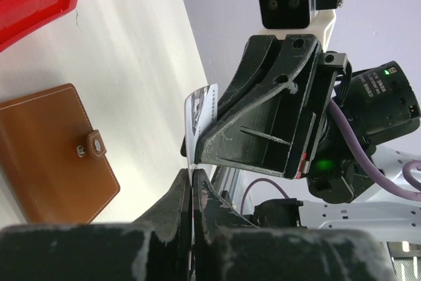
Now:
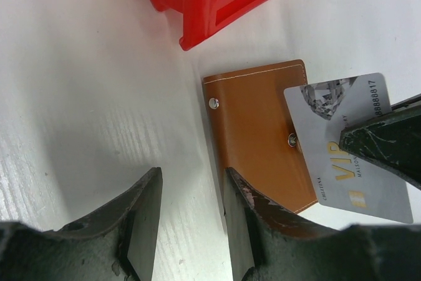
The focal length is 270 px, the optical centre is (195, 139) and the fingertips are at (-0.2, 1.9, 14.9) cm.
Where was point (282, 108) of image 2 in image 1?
[65, 127]
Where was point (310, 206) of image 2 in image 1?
[114, 197]
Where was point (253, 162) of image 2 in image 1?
[50, 179]
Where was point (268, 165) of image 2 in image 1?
[66, 178]
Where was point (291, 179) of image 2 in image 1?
[90, 184]
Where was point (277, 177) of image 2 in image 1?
[77, 186]
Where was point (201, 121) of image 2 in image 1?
out of view
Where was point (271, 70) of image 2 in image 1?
[45, 95]
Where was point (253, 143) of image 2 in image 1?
[45, 162]
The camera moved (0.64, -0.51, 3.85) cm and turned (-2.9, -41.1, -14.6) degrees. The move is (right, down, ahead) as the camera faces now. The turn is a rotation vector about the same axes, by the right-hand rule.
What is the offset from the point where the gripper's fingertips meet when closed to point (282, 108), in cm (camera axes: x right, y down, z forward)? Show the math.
In image 1: (65, 127)
Lens distortion: small
Without the rotation = (65, 127) rotated by (2.9, 41.1, 14.6) degrees = (276, 108)
Disparity in x = 276 - 282 = -6 px, too small to triangulate
Depth ≈ 17.9 cm
Right of the camera = (x - centre x) * depth / focal length = (282 - 195) * 17.9 / 270 = 5.8 cm
Down from the camera = (y - centre y) * depth / focal length = (108 - 139) * 17.9 / 270 = -2.1 cm
Offset = (right, down, depth) - fingertips = (5.8, -2.1, 17.9) - (-0.2, 1.9, 14.9) = (6.0, -4.0, 3.0) cm
Would the fingertips close on that exact spot? no
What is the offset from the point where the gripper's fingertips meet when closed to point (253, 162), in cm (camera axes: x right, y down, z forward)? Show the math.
In image 1: (50, 179)
Lens distortion: small
Without the rotation = (50, 179) rotated by (2.9, 41.1, 14.6) degrees = (252, 151)
Disparity in y = 151 - 162 = -11 px
Pixels from centre = 151 - 139 = 12 px
Depth = (focal length * move down - pixels from centre * move ahead) / disparity = (270 * (-0.51) - 12 * 3.85) / (-11) = (-137.7 - 46.2) / (-11) = -183.9 / (-11) = 16.7 cm
Right of the camera = (x - centre x) * depth / focal length = (253 - 195) * 16.7 / 270 = 3.6 cm
Down from the camera = (y - centre y) * depth / focal length = (162 - 139) * 16.7 / 270 = 1.4 cm
Offset = (right, down, depth) - fingertips = (3.6, 1.4, 16.7) - (-0.2, 1.9, 14.9) = (3.8, -0.5, 1.8) cm
Would the fingertips close on that exact spot? maybe
